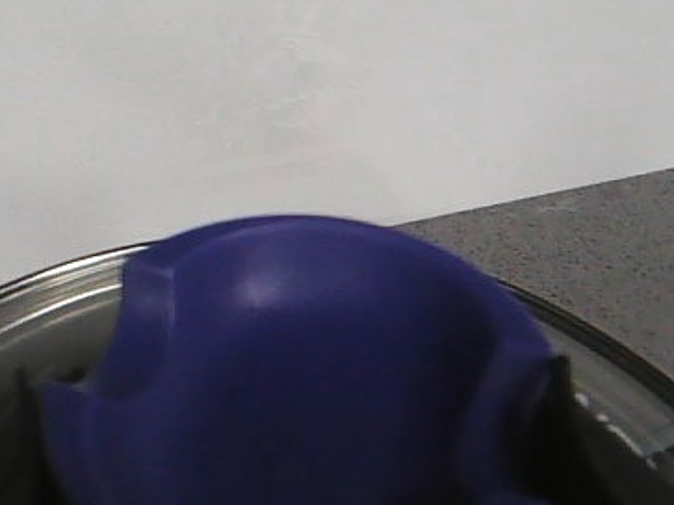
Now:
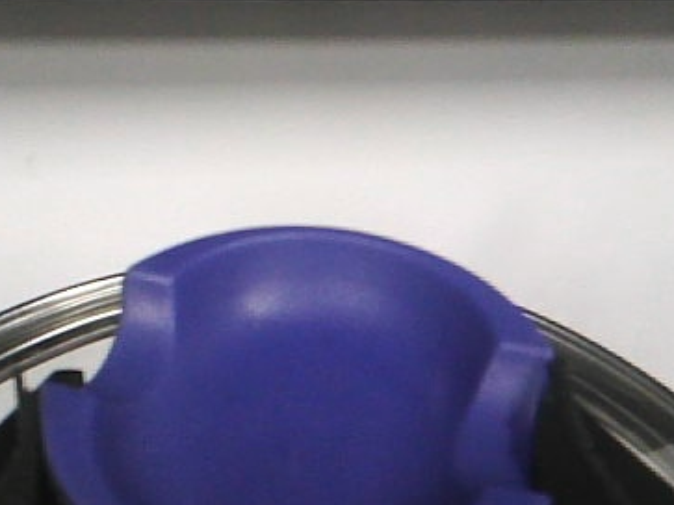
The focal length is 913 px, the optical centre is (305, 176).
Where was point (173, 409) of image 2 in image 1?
moved
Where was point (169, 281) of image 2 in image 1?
moved
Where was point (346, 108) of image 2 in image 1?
out of view
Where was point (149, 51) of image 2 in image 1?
out of view
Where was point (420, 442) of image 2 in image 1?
moved
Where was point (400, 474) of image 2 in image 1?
moved
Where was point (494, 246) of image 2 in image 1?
out of view
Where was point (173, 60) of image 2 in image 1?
out of view
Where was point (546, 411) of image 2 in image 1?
on the gripper
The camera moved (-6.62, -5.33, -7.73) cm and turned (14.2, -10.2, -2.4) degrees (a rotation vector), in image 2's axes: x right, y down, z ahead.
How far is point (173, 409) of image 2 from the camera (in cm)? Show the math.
In image 1: it moved, so can't triangulate
Depth ≈ 11.1 cm
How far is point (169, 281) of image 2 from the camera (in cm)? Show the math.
In image 1: it moved, so can't triangulate
Depth ≈ 11.8 cm
